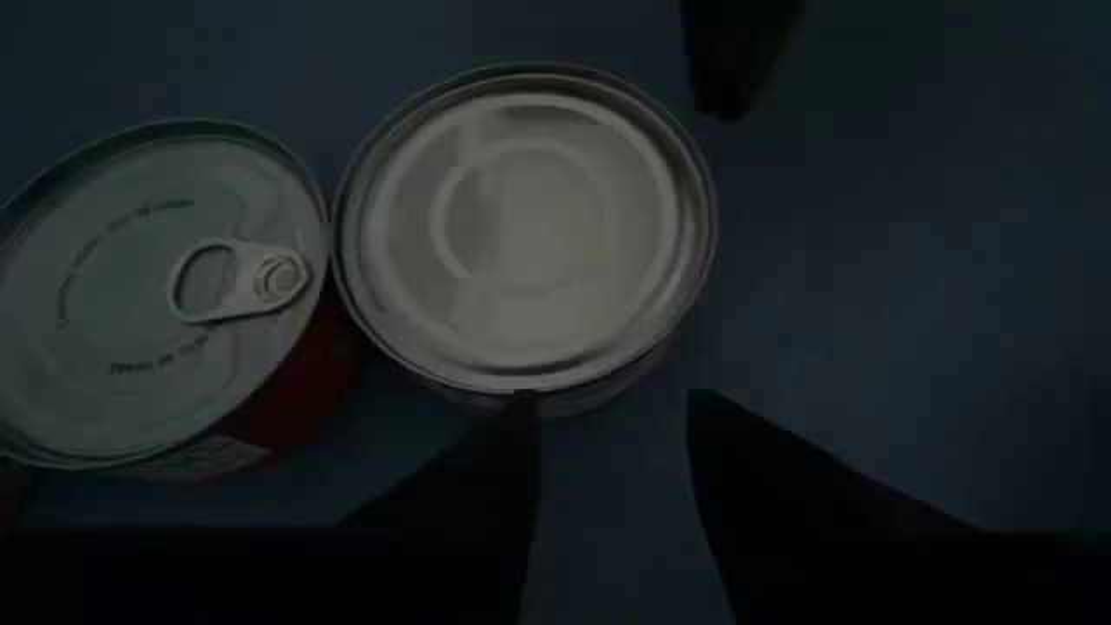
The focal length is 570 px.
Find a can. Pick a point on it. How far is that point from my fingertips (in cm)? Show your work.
Where the fingertips would meet: pixel (615, 412), depth ≈ 10.9 cm
Can: pixel (526, 210), depth ≈ 12.6 cm
Forward = object depth − fingertip depth = 12.6 − 10.9 = 1.7 cm
Right of the fingertips ≈ -1.8 cm
Down from the fingertips ≈ -4.2 cm
Total distance = √(forward² + right² + down²) = √(1.7² + (-1.8)² + (-4.2)²) = 4.9 cm
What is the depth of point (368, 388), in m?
0.146
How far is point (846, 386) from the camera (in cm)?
14.2
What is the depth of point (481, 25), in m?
0.198
